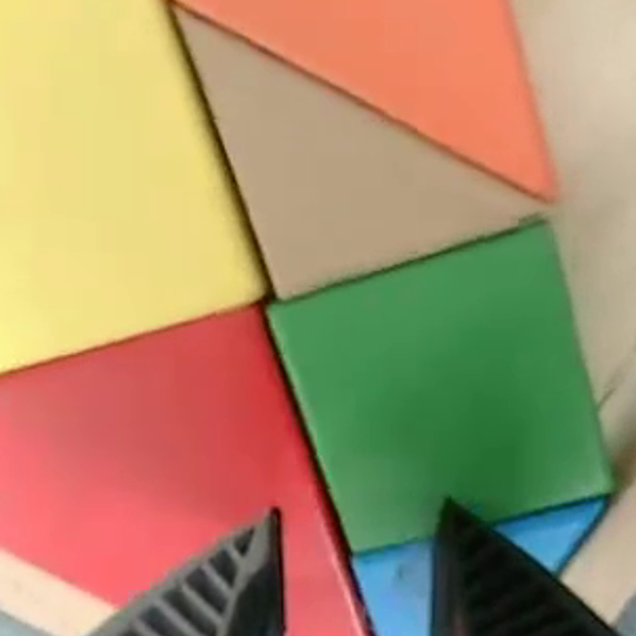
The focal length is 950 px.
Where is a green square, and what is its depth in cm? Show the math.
Location: (437, 383)
Endpoints: (307, 428), (581, 356)
Span in the image = sqrt((581 - 307)^2 + (428 - 356)^2) = 283 px
Physical span: about 3.4 cm
Depth = focal length * physical span / span in the image = 950 * 3.4 / 283 = 11.4 cm
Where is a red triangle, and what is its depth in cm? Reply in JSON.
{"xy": [110, 488], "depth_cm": 12.1}
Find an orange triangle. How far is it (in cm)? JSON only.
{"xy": [362, 13], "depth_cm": 9.8}
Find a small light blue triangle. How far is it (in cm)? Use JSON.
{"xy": [404, 616], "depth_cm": 12.7}
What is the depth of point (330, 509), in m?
0.123
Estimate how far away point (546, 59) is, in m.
0.101
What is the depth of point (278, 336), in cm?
11.1
